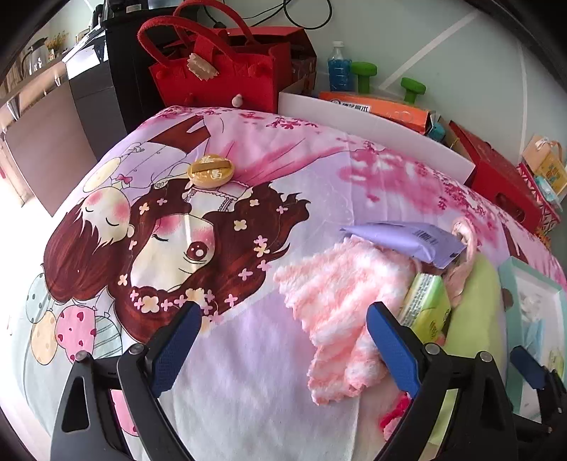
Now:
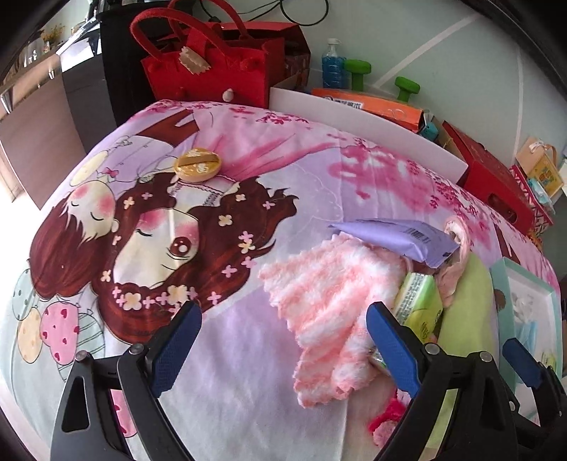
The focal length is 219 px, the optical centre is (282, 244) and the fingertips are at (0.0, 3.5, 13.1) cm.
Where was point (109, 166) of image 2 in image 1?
[123, 172]
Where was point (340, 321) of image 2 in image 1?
[353, 320]
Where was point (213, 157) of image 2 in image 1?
[226, 164]
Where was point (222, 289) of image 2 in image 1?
[239, 292]
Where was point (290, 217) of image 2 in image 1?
[303, 221]
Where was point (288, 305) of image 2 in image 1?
[303, 306]
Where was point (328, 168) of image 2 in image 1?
[338, 172]
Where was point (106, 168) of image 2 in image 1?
[120, 175]
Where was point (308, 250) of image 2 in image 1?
[321, 253]
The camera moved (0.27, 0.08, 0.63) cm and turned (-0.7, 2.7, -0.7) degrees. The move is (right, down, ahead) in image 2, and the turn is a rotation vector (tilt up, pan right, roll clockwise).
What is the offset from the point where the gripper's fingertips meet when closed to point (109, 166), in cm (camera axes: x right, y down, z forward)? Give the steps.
Match in image 1: (123, 172)
Lens distortion: too large to triangulate
Depth by eye ≈ 18.7 cm
Right of the camera ≈ -20.7 cm
Down from the camera ≈ -9.4 cm
Offset = (right, down, depth) − fingertips = (-20.7, -9.4, 18.7) − (0.0, 3.5, 13.1) = (-20.7, -12.9, 5.6) cm
Is that point where the fingertips would close? no
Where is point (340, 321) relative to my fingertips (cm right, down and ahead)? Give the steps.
Match in image 1: (353, 320)
Lens distortion: small
Corrected for the turn = (353, 320) rotated by (0.7, -2.7, 0.7) degrees = (341, 317)
Parallax in y = 317 − 321 = -4 px, too small to triangulate
Depth by eye ≈ 11.9 cm
Right of the camera ≈ 3.4 cm
Down from the camera ≈ 4.5 cm
Offset = (right, down, depth) − fingertips = (3.4, 4.5, 11.9) − (0.0, 3.5, 13.1) = (3.4, 1.0, -1.2) cm
Is that point where the fingertips would close? maybe
